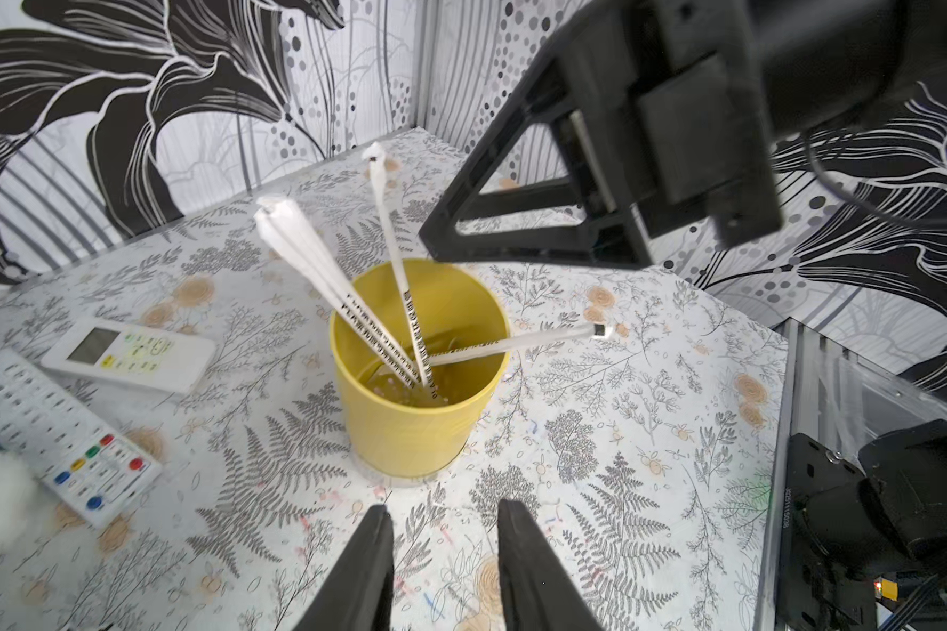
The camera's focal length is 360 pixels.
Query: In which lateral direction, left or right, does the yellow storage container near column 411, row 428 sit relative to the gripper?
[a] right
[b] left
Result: [b]
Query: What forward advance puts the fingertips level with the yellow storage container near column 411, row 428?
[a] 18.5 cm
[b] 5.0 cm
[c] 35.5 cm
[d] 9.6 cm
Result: [d]
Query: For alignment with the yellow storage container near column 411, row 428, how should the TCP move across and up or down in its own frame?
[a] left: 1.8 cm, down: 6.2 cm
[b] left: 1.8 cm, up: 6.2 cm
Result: [a]
